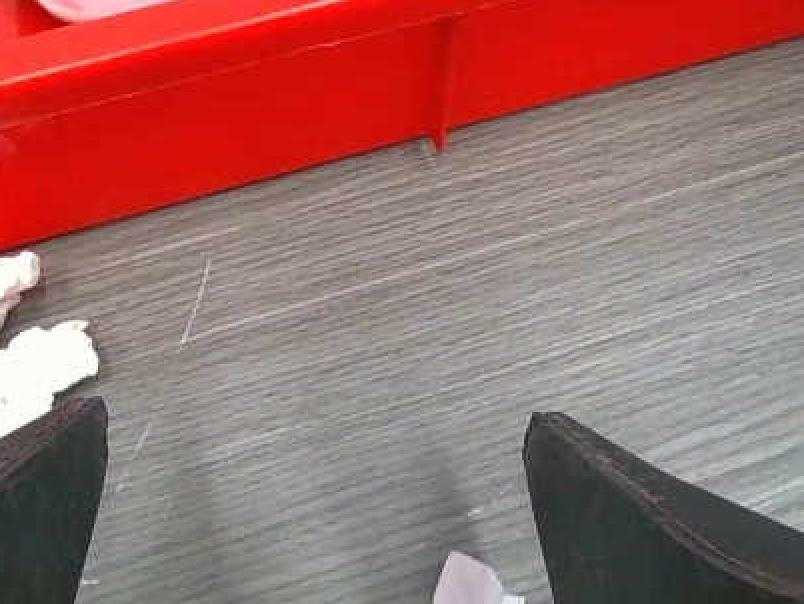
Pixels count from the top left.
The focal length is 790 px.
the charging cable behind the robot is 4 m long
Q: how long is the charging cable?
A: 4 m
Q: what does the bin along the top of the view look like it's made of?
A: it looks like it's made of hard plastic.
Q: Check whether the end effector's approach axis comes within 2cm of the red tray at column 285, row 53.
A: nope
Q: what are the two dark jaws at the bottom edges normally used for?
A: gripping and picking things up
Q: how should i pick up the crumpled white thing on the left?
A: pinch it gently
